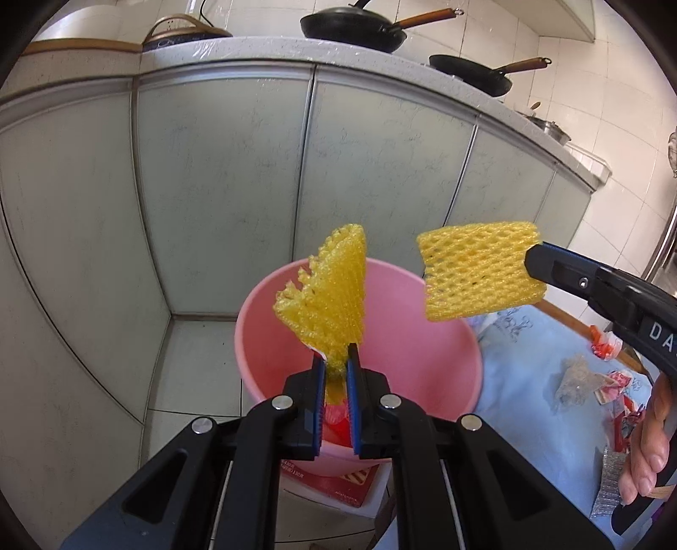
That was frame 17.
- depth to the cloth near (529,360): 23 cm
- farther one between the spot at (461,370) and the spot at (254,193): The spot at (254,193)
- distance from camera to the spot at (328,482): 30 cm
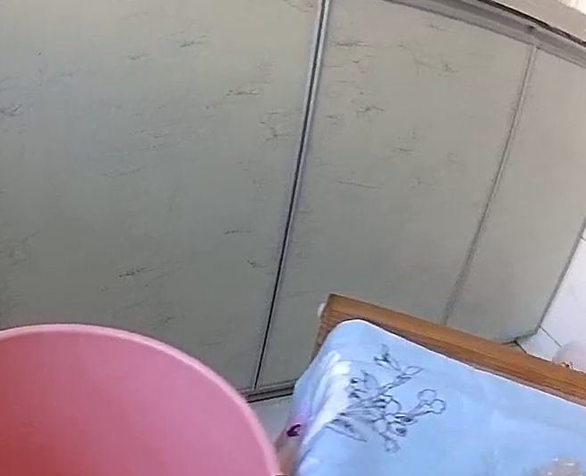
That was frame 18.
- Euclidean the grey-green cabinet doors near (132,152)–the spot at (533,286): 94 cm
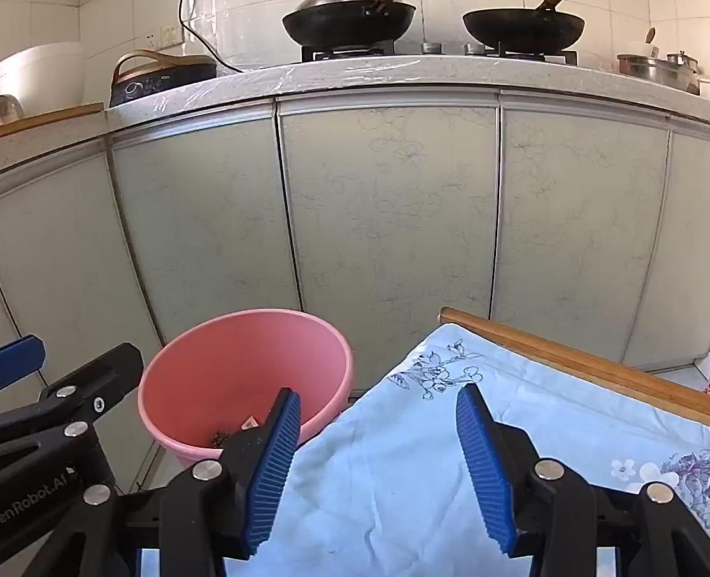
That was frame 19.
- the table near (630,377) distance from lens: 31 cm
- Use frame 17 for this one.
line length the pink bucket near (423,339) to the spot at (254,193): 45 cm
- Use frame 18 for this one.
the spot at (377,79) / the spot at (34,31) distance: 42 cm
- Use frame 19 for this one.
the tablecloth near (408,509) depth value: 24 cm
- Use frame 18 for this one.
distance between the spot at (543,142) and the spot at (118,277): 77 cm
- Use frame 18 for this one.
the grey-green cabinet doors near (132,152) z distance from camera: 61 cm
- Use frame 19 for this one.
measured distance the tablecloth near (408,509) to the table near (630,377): 25 cm
